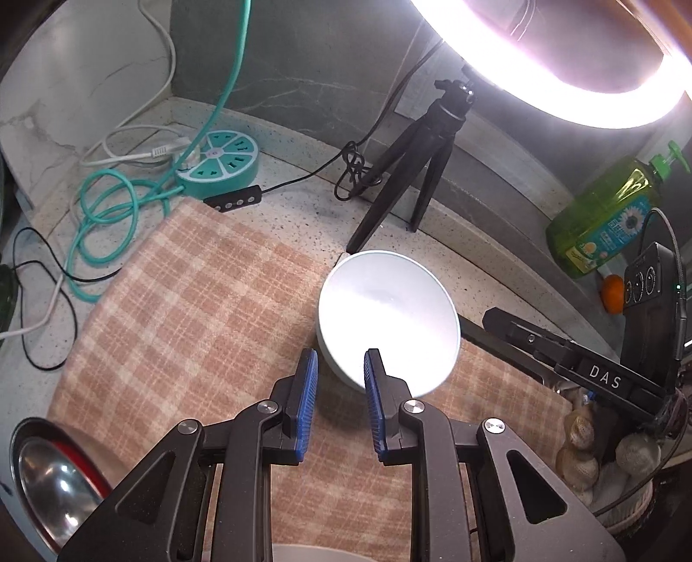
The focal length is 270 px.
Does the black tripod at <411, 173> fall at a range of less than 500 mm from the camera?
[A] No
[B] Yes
[B]
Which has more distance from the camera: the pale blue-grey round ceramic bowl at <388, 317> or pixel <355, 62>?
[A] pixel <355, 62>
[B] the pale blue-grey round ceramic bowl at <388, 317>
[A]
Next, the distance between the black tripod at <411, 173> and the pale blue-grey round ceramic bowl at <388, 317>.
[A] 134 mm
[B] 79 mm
[A]
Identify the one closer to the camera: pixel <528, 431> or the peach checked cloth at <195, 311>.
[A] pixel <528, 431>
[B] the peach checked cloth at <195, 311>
[B]
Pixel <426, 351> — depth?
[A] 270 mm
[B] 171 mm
[B]
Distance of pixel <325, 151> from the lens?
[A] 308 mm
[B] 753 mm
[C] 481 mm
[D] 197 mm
[A]
